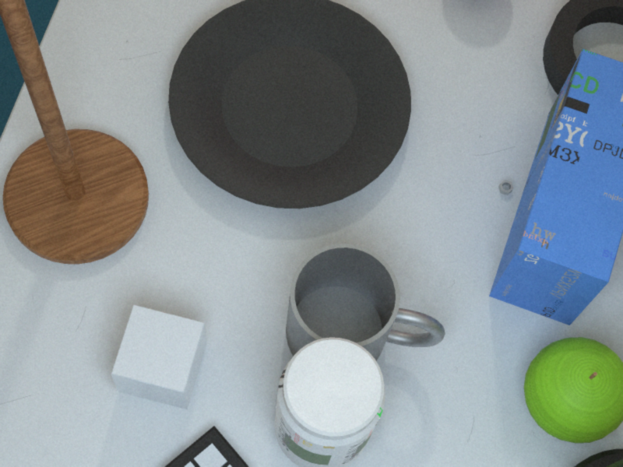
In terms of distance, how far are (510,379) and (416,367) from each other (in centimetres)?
6.9

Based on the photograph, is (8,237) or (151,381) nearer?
(151,381)

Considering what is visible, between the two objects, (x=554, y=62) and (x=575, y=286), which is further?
(x=554, y=62)

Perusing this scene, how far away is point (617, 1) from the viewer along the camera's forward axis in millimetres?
923

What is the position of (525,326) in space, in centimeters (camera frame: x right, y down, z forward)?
(15.8, 6.9, 84.2)

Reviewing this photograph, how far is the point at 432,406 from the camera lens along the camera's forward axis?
816mm

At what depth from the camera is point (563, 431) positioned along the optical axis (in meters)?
0.770

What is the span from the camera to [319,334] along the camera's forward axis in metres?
0.827

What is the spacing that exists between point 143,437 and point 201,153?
21.6cm

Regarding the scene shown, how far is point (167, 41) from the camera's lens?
91.4 centimetres

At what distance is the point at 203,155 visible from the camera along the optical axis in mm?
863

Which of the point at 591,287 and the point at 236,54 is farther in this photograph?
the point at 236,54

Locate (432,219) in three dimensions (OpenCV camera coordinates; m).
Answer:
(0.092, -0.010, 0.869)

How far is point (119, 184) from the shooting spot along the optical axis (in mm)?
851

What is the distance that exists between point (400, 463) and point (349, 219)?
7.35 inches

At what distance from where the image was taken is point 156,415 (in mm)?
803

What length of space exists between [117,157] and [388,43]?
23.2 centimetres

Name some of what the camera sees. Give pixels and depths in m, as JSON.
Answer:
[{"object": "plate", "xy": [290, 102], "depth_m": 0.895}, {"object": "box", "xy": [570, 199], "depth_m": 0.772}]
